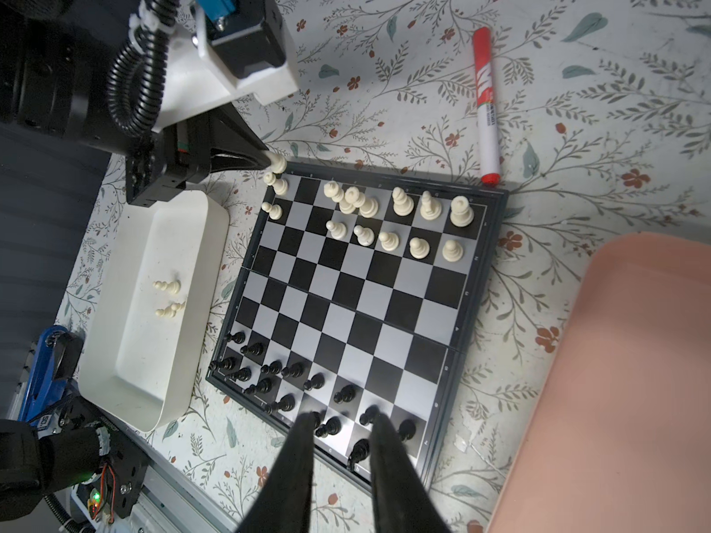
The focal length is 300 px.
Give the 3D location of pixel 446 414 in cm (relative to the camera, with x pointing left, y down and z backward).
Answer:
(-6.7, 10.3, -22.8)

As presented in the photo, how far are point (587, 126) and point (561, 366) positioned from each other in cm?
17.8

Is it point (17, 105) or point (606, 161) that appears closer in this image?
point (17, 105)

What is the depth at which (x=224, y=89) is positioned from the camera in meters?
0.158

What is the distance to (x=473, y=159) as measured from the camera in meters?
0.277

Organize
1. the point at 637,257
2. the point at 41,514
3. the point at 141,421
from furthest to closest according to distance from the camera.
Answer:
1. the point at 41,514
2. the point at 141,421
3. the point at 637,257

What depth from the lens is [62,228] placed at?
552mm

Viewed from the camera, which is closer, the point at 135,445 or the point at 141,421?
the point at 141,421

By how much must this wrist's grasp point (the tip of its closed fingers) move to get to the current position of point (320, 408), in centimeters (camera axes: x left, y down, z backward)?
(2.8, 7.1, -17.7)

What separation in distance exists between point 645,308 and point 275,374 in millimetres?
293

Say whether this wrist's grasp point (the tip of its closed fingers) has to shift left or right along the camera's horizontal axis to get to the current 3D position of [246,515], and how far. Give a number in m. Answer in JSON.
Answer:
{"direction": "left", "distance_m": 0.016}

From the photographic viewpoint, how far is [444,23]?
12.34 inches

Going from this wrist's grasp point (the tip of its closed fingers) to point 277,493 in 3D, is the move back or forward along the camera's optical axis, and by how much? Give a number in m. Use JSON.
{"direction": "back", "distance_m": 0.032}

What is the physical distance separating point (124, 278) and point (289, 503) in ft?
1.640

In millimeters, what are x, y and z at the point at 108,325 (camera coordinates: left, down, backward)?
(359, 80, -421)

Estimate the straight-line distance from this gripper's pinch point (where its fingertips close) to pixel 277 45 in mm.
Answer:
162

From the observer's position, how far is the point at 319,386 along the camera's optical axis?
0.270 m

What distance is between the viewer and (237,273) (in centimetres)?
37.0

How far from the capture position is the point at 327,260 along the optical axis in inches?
11.63

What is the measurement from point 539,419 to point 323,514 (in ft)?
0.657

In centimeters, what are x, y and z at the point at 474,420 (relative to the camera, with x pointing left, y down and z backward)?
(-9.2, 11.2, -24.0)

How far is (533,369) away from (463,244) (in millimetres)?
101

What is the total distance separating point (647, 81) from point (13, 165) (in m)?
0.838

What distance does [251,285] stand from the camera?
329 millimetres

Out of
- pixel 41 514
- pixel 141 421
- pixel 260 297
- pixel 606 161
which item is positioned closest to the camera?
pixel 606 161

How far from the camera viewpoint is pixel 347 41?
1.191ft

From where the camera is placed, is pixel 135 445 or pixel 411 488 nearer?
pixel 411 488
